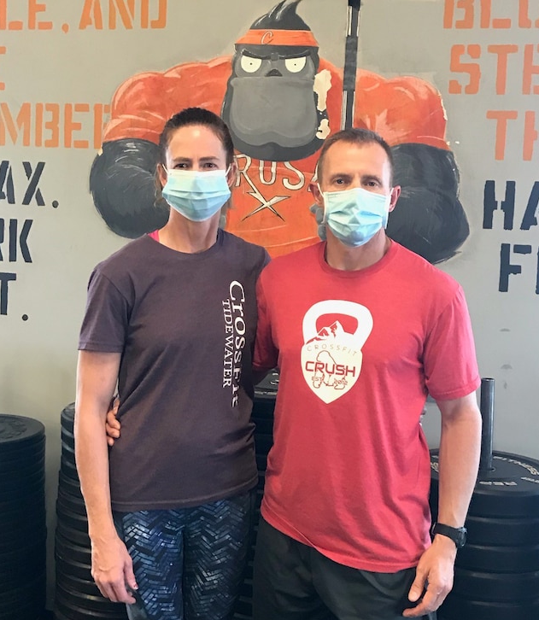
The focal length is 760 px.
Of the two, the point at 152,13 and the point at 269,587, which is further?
the point at 152,13

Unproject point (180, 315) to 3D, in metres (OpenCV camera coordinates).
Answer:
(-0.17, 0.01, 1.50)

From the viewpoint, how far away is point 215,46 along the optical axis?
7.70ft

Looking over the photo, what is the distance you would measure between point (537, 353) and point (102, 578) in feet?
4.43

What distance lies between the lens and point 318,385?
145cm

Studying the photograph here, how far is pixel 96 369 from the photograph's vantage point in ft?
4.90

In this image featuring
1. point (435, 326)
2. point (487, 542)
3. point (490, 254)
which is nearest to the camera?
point (435, 326)

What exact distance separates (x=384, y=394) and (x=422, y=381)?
96 mm

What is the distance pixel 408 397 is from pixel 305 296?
28 centimetres

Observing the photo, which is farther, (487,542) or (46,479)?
(46,479)

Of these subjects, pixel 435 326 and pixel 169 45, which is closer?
pixel 435 326

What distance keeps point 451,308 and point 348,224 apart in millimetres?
250

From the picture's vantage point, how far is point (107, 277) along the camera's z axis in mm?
1491

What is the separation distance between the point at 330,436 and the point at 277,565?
31 centimetres

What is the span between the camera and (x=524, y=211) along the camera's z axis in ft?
7.02

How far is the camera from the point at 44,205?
2534mm

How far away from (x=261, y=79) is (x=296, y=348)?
1127mm

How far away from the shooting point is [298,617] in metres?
1.52

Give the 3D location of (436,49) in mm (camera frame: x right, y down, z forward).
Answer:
(475, -733, 2180)

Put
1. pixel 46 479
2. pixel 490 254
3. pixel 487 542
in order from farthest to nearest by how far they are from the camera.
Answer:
pixel 46 479 → pixel 490 254 → pixel 487 542

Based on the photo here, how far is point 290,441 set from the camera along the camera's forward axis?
149 cm

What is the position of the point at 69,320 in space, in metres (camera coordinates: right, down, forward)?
(-0.66, 0.04, 2.54)

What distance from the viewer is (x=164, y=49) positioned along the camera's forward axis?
2385 mm
